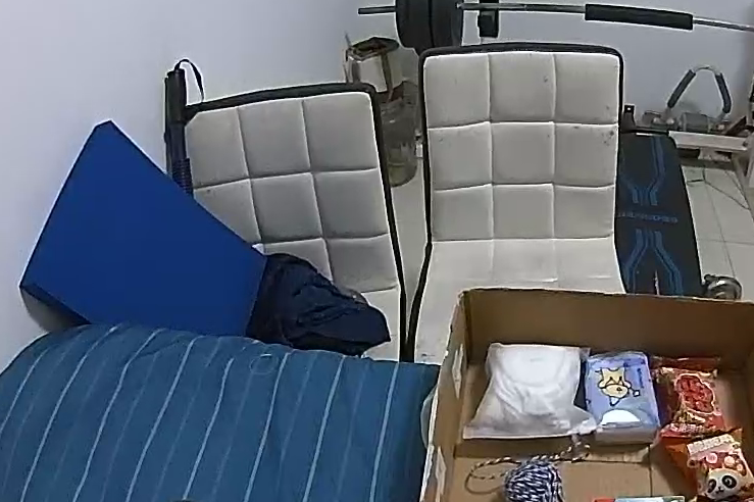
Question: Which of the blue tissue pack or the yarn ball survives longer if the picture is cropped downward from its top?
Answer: the yarn ball

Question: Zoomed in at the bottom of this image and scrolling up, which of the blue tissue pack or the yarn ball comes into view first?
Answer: the yarn ball

